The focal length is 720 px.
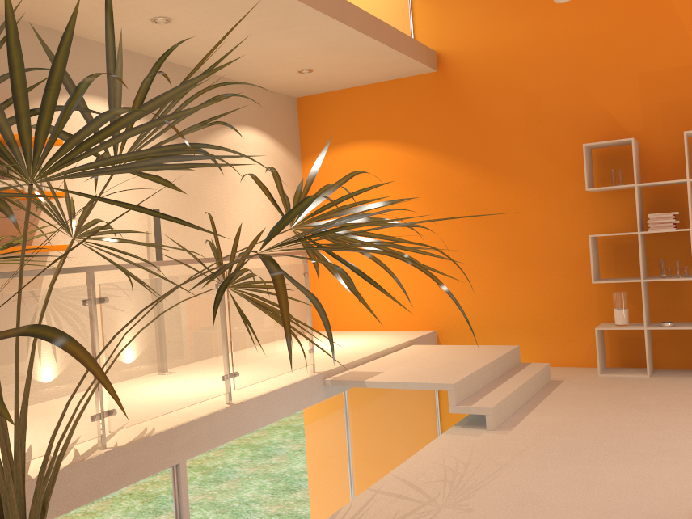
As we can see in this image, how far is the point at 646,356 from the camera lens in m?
5.98

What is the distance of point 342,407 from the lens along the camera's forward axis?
220 inches

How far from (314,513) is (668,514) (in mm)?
2688

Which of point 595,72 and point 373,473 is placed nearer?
point 373,473

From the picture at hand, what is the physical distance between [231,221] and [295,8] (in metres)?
2.38

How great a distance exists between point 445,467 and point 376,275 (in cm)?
374

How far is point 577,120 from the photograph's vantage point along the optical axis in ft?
21.4

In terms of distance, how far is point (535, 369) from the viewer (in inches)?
231

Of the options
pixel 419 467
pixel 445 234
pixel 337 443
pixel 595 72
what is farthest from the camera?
pixel 445 234

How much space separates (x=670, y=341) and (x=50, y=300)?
5.16 meters

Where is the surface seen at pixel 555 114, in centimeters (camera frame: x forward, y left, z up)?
(662, -194, 134)

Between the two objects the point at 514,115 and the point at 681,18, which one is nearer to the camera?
the point at 681,18

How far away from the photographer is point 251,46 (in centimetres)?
586

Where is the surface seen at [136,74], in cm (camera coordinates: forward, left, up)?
(579, 170, 150)

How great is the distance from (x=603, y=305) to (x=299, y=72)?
3.55 metres

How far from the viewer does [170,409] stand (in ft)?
12.8

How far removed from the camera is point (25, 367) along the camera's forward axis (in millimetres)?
3128

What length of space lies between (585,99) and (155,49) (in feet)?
12.4

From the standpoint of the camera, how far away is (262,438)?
4.64m

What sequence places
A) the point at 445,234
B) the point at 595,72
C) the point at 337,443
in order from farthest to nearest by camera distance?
the point at 445,234
the point at 595,72
the point at 337,443

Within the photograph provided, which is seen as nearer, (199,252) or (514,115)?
(199,252)

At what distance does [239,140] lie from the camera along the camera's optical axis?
274 inches

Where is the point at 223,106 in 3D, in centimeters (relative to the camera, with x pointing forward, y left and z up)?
(677, 116, 145)
